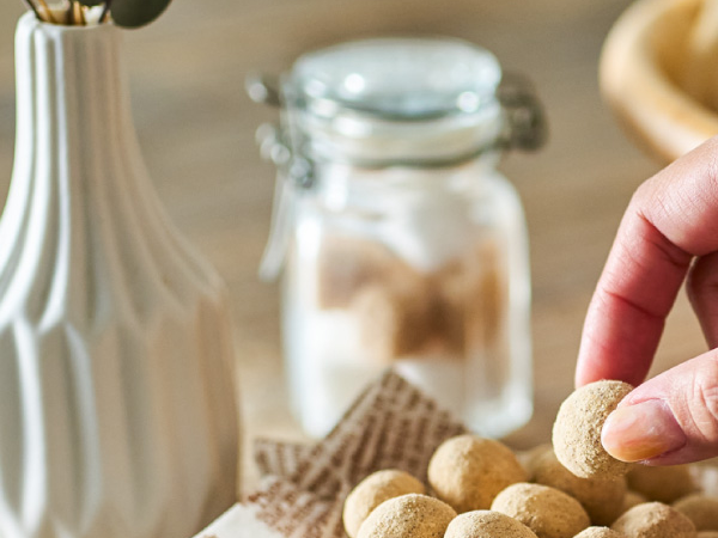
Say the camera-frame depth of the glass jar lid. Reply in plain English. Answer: Seen from the camera, the glass jar lid lies at a depth of 54.9 cm.
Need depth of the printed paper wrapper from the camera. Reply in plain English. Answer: The camera is separated from the printed paper wrapper by 50.1 cm.
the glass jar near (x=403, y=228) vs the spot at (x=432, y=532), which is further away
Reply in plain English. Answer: Given the glass jar near (x=403, y=228) and the spot at (x=432, y=532), the farther one from the lens is the glass jar near (x=403, y=228).
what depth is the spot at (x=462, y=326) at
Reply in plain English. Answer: The range from the camera to the spot at (x=462, y=326) is 56.0 cm.
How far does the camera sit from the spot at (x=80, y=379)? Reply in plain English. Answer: The camera sees the spot at (x=80, y=379) at a depth of 45.8 cm.
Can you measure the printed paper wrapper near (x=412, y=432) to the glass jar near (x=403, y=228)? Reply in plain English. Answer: The Euclidean distance from the printed paper wrapper near (x=412, y=432) to the glass jar near (x=403, y=228) measures 8.3 cm.
